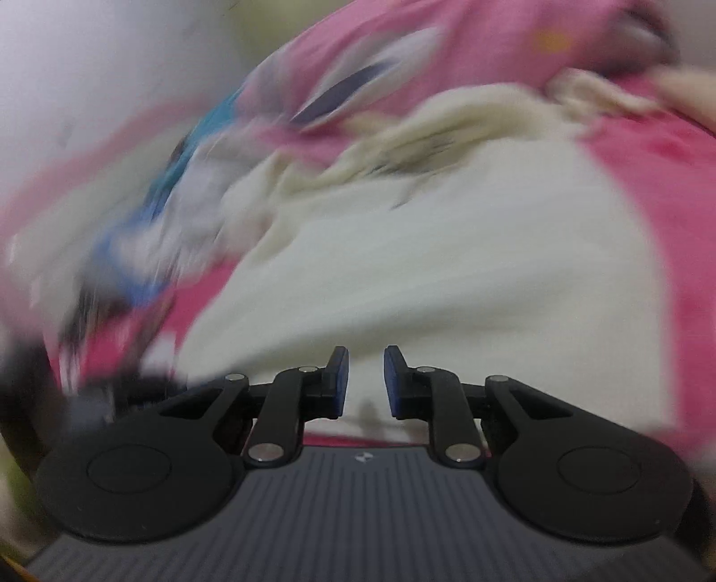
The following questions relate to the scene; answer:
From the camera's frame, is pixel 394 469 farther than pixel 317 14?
No

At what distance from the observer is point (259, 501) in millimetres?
44

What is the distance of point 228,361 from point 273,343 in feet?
0.165

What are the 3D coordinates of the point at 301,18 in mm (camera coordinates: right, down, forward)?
(-406, -1690, 1621)

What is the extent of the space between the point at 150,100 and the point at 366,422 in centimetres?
185.5

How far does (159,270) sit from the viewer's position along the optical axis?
587mm

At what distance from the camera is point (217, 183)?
0.547 meters

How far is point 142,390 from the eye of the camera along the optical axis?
20.5cm

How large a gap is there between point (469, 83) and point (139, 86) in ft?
5.634

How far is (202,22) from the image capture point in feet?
5.143

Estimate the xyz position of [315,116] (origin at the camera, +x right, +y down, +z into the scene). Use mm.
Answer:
(-82, -275, 505)

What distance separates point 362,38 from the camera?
434 millimetres

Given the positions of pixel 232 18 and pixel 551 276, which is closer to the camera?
pixel 551 276

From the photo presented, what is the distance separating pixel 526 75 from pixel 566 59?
0.104 metres

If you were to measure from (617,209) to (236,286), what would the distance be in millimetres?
388

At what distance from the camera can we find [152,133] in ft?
4.122

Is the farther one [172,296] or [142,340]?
[172,296]

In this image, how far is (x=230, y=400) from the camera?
7.3 cm

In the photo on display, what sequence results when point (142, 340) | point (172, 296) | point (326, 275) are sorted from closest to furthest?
point (326, 275)
point (142, 340)
point (172, 296)

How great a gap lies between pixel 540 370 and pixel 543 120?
343 mm

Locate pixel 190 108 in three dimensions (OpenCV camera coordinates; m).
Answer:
(-0.941, -0.934, 1.451)

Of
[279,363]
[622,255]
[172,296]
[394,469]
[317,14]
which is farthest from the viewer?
[317,14]

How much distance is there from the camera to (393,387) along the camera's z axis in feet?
0.317
